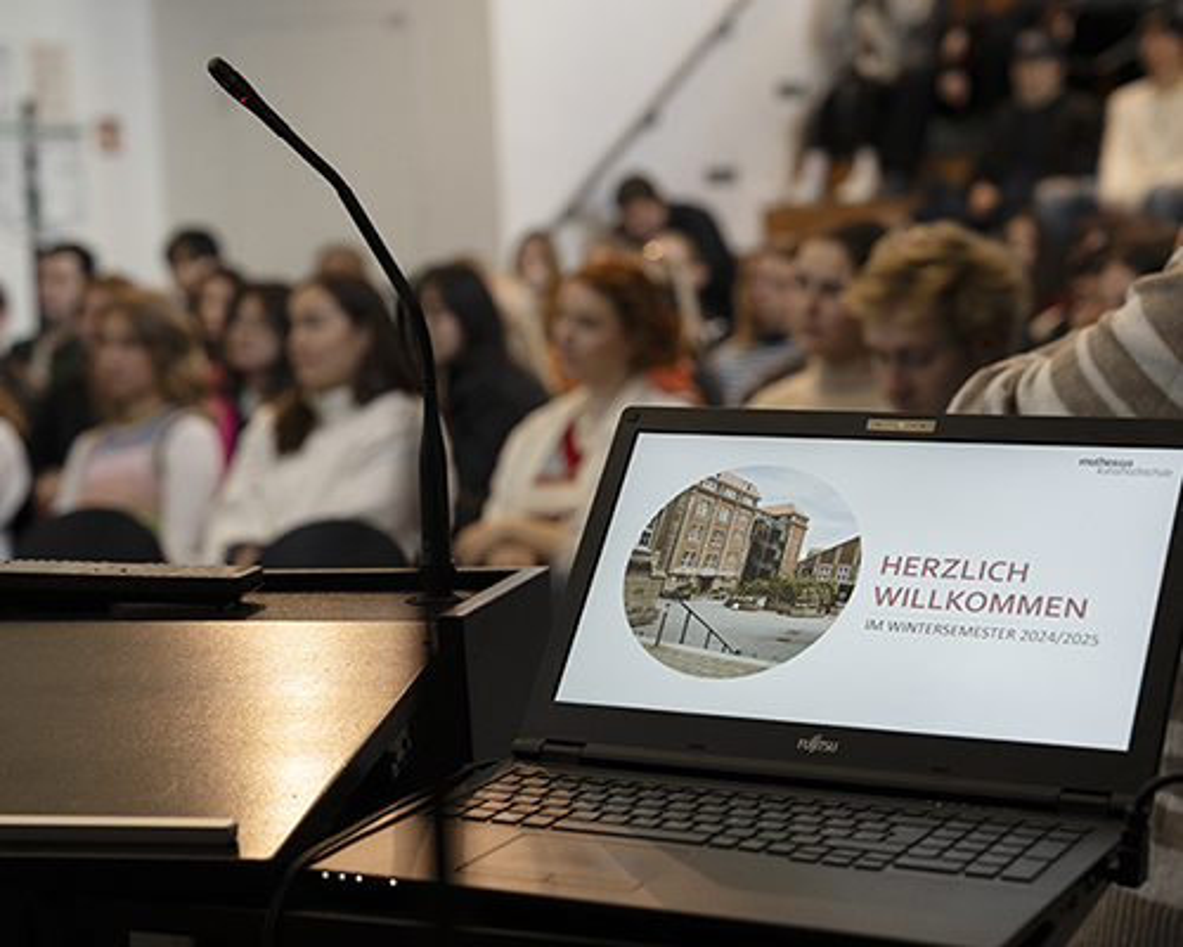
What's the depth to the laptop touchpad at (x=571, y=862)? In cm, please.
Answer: 127.2 cm.
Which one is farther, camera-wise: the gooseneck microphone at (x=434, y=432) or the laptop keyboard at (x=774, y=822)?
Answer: The gooseneck microphone.
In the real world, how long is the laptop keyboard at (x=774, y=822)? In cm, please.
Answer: 33.2 cm.
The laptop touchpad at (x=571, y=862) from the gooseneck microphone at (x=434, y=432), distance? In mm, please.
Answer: 368 mm.
